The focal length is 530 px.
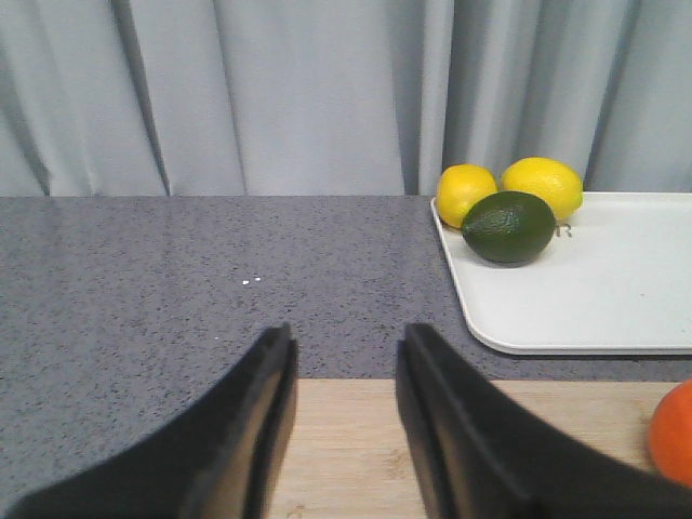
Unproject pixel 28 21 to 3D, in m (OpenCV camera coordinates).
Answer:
(-0.317, -0.214, 0.532)

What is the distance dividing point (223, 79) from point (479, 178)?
0.289m

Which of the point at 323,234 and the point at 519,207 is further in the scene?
the point at 323,234

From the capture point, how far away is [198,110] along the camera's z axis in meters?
0.578

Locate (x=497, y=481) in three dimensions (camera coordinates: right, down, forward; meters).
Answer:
(0.018, 0.029, 0.064)

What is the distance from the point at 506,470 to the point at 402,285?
408mm

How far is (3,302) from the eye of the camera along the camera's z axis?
45.0cm

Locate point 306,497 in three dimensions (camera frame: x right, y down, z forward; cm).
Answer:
(-2.1, 13.5, 27.6)

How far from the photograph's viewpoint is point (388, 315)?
0.434 meters

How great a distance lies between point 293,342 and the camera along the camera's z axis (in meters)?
0.115

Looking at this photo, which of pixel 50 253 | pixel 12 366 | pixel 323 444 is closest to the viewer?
pixel 323 444

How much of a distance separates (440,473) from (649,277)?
1.546 ft

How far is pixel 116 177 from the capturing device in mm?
615

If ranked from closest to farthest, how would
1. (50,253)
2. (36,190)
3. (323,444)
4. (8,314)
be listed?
(323,444) < (8,314) < (50,253) < (36,190)

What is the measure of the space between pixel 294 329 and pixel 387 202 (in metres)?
0.246

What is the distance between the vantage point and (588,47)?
57.8 cm

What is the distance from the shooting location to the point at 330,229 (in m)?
0.562

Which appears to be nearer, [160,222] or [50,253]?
[50,253]

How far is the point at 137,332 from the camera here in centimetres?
41.6

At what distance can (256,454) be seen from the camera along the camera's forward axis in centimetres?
8.4

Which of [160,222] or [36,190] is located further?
[36,190]

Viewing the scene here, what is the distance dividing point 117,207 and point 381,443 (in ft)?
1.440

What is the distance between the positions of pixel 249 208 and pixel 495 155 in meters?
0.303
